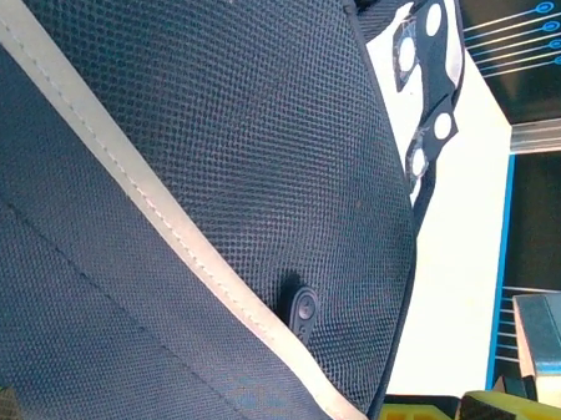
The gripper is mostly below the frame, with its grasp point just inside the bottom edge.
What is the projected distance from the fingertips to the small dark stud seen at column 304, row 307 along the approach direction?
2.2 in forward.
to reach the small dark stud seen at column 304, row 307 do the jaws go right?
Yes.
